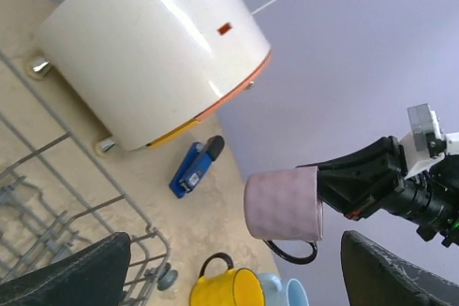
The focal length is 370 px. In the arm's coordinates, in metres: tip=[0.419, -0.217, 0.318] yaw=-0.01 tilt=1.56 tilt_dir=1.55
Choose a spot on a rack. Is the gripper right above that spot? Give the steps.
Rack: pixel (20, 217)
Going straight down, the gripper lands: left of the picture
Offset right in the picture ≈ 0.022 m
Offset up in the picture ≈ 0.140 m
Picture right, in the arm's axes = (cos(yaw), sin(yaw)) = (cos(-0.01), sin(-0.01)) = (1.000, -0.010)
Picture up, in the arm's axes = (-sin(yaw), cos(yaw)) = (0.010, 1.000)
Move = offset right × picture right + offset up × picture up = 0.022 × (1.000, -0.010) + 0.140 × (0.010, 1.000) = (0.023, 0.140) m
New position = tip + move = (0.419, -0.217) + (0.023, 0.140) = (0.442, -0.077) m
Distance to move = √(0.023² + 0.140²) = 0.142 m
Lined up (within 0.02 m)? 0.142 ≥ 0.02, so no
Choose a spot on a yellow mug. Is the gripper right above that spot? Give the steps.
Yellow mug: pixel (228, 300)
Going straight down, the gripper lands: left of the picture
Offset right in the picture ≈ 0.296 m
Offset up in the picture ≈ 0.131 m
Picture right, in the arm's axes = (cos(yaw), sin(yaw)) = (cos(-0.01), sin(-0.01)) = (1.000, -0.010)
Picture up, in the arm's axes = (-sin(yaw), cos(yaw)) = (0.010, 1.000)
Move = offset right × picture right + offset up × picture up = 0.296 × (1.000, -0.010) + 0.131 × (0.010, 1.000) = (0.297, 0.128) m
New position = tip + move = (0.419, -0.217) + (0.297, 0.128) = (0.716, -0.089) m
Distance to move = √(0.297² + 0.128²) = 0.323 m
Lined up (within 0.02 m)? 0.323 ≥ 0.02, so no
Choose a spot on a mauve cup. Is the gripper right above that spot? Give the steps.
Mauve cup: pixel (282, 205)
Going straight down, the gripper lands: left of the picture
Offset right in the picture ≈ 0.193 m
Offset up in the picture ≈ 0.172 m
Picture right, in the arm's axes = (cos(yaw), sin(yaw)) = (cos(-0.01), sin(-0.01)) = (1.000, -0.010)
Picture up, in the arm's axes = (-sin(yaw), cos(yaw)) = (0.010, 1.000)
Move = offset right × picture right + offset up × picture up = 0.193 × (1.000, -0.010) + 0.172 × (0.010, 1.000) = (0.195, 0.170) m
New position = tip + move = (0.419, -0.217) + (0.195, 0.170) = (0.614, -0.047) m
Distance to move = √(0.195² + 0.170²) = 0.259 m
Lined up (within 0.02 m)? 0.259 ≥ 0.02, so no
